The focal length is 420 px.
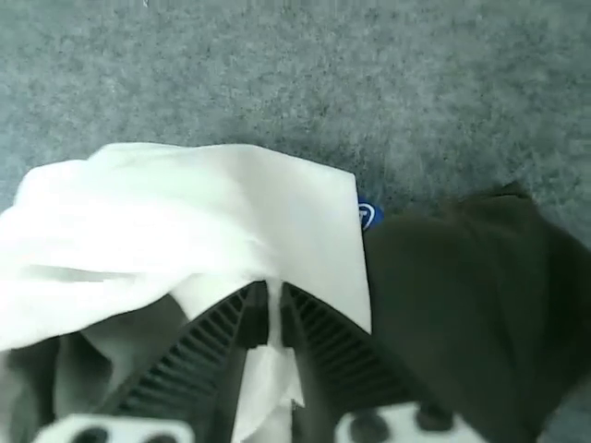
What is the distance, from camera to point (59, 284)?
151 mm

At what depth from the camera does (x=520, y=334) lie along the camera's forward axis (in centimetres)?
14.4

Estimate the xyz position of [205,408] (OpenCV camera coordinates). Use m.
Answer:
(-0.017, 0.036, 0.082)

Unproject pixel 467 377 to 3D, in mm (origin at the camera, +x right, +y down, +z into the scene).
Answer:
(58, 52, 141)

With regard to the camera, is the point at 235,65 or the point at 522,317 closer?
the point at 522,317

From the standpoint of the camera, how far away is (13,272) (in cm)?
15.1

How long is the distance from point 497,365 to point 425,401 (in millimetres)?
75

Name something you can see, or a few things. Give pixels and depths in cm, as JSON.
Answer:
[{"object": "dark olive shirt", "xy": [471, 295], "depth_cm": 14.7}, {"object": "white shirt", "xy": [185, 221], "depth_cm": 15.2}]

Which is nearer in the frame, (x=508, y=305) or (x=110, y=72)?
(x=508, y=305)

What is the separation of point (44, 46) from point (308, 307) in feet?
0.86

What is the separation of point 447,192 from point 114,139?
0.622 feet

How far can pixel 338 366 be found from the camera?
9.4cm

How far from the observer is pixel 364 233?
6.31 inches

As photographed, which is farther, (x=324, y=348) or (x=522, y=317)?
(x=522, y=317)

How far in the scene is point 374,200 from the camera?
0.684 feet

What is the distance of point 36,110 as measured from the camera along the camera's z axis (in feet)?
0.87

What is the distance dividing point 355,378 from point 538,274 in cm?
9.9

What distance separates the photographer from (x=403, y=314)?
149 mm
